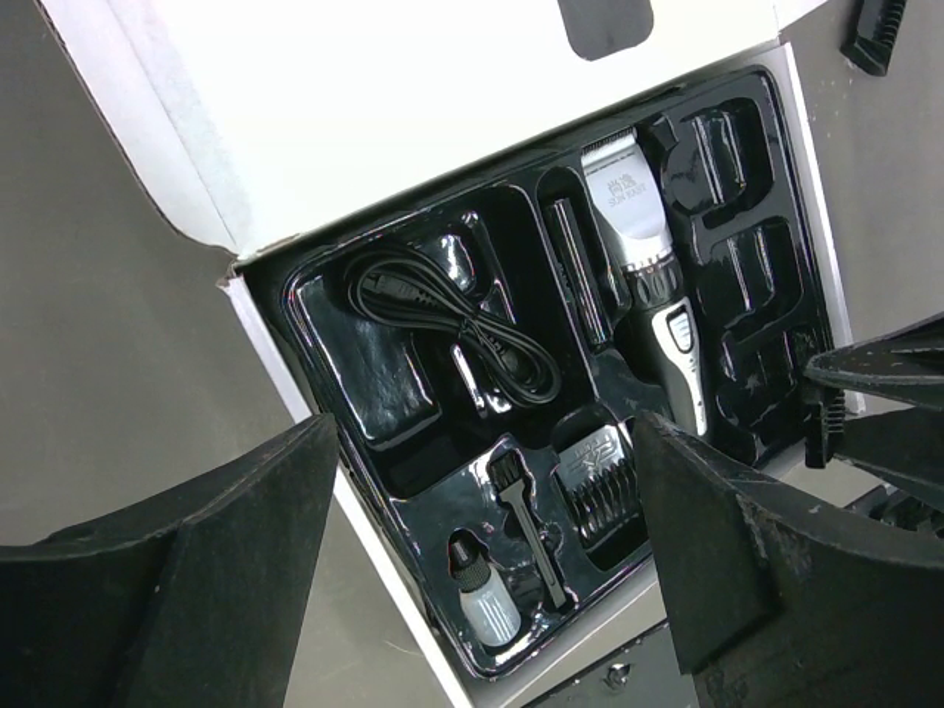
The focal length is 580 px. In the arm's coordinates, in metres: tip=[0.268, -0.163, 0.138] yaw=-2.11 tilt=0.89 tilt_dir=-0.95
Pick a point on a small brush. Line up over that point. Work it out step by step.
Small brush: at (506, 472)
Going straight down, the gripper lands at: (371, 381)
Offset right in the picture ≈ 0.046 m
Offset up in the picture ≈ -0.036 m
Picture right, in the arm's axes = (cos(yaw), sin(yaw)) = (cos(-2.11), sin(-2.11)) = (-0.513, -0.858)
Picture up, in the arm's axes = (-sin(yaw), cos(yaw)) = (0.858, -0.513)
Move = offset right × picture right + offset up × picture up = 0.046 × (-0.513, -0.858) + (-0.036) × (0.858, -0.513) = (-0.054, -0.021) m
Target = tip + move = (0.268, -0.163) + (-0.054, -0.021) = (0.214, -0.184) m
Length of the move = √((-0.054)² + (-0.021)²) = 0.058 m
Lined up to begin with (within 0.02 m)? 0.058 ≥ 0.02, so no
